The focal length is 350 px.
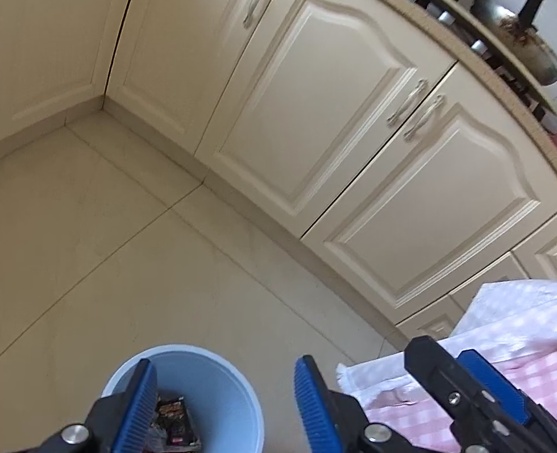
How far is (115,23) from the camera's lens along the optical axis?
2.729ft

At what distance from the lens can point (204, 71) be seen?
859 mm

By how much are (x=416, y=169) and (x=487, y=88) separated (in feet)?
0.863

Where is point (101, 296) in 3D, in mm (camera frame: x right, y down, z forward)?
(-398, 151, 707)

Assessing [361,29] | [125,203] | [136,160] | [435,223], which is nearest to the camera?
[361,29]

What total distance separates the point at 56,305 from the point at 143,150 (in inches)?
23.48

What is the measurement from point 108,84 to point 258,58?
1.817ft

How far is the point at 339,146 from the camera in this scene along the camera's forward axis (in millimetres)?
828

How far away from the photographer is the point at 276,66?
2.556 feet

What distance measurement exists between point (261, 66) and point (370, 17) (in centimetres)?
29.4

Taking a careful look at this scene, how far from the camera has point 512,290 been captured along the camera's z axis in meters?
0.459

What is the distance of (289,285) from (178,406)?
509 millimetres

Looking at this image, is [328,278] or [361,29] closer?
[361,29]

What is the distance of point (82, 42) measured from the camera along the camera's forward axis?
2.536 feet

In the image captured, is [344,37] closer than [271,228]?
Yes

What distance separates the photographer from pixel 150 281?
79.5 cm

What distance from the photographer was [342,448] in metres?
0.071

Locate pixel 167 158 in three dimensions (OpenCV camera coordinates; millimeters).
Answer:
(-352, -227, 1085)

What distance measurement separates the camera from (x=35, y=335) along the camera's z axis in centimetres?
57.2

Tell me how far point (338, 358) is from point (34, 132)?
1122 millimetres

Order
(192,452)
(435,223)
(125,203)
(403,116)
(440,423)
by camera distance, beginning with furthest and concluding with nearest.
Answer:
1. (125,203)
2. (435,223)
3. (403,116)
4. (192,452)
5. (440,423)

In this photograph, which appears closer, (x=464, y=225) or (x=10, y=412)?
(x=10, y=412)

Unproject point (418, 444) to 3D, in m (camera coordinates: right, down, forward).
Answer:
(0.147, 0.204, 0.277)
